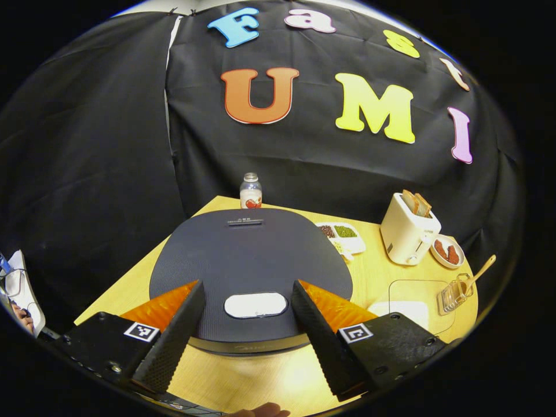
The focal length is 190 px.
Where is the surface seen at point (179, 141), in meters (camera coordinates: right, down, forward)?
(-0.425, -0.342, 0.687)

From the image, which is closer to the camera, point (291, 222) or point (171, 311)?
point (171, 311)

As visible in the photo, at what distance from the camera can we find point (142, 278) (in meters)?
0.307

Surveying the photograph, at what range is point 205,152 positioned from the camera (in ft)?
2.299

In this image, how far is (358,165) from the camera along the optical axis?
2.066 feet

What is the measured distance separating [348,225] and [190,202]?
28.19 inches

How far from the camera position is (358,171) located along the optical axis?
63.7 centimetres

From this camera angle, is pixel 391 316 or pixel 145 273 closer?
pixel 391 316

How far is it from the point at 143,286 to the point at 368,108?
903 millimetres

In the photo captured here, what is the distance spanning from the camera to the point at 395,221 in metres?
0.460

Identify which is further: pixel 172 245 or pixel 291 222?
pixel 291 222

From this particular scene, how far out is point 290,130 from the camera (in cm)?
62.2

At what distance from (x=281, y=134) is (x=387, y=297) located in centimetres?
66.0

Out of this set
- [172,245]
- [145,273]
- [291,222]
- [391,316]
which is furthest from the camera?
[145,273]

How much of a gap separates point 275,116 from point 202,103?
1.009 feet

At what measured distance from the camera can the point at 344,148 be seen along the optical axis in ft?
2.026

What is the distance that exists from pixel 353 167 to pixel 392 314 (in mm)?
647

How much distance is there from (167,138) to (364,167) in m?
0.827

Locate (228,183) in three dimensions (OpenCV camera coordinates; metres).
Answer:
(-0.208, -0.122, 0.756)

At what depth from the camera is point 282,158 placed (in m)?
0.674

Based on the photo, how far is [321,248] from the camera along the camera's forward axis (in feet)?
0.730

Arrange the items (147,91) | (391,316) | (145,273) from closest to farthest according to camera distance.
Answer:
(391,316)
(145,273)
(147,91)

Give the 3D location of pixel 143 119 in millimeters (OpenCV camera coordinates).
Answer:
(-535, -425, 524)
